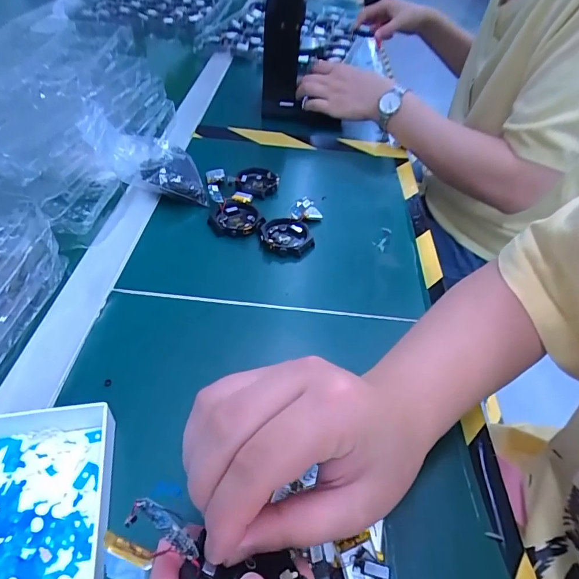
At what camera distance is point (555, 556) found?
0.885 ft

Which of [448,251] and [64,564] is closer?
[64,564]

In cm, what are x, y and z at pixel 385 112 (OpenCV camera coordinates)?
(12.8, -23.6, 54.3)

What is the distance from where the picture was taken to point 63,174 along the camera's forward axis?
373 millimetres

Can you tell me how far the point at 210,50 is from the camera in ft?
2.557

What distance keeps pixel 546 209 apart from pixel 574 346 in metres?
0.396

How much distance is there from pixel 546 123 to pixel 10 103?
1.861 feet

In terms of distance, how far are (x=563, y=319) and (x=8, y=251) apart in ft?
1.319

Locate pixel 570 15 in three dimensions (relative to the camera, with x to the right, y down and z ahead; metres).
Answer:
(0.299, -0.292, 0.433)

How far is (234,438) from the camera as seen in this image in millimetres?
150

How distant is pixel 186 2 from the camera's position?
1.005 metres

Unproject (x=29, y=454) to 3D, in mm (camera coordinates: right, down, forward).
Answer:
(-156, 99, 243)

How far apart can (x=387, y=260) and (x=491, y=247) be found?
0.334 m

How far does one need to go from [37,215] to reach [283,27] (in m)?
0.409

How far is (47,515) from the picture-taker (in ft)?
0.738

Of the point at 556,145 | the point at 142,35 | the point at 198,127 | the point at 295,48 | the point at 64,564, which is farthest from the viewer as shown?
the point at 142,35

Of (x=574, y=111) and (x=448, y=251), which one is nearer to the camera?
(x=574, y=111)

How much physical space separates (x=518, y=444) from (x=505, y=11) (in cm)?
56.3

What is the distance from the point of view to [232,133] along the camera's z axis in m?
0.564

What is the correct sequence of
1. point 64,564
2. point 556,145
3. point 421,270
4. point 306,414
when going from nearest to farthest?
point 306,414
point 64,564
point 421,270
point 556,145

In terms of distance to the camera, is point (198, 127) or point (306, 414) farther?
point (198, 127)

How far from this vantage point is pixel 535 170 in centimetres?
47.5

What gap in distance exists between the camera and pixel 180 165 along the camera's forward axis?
0.439m
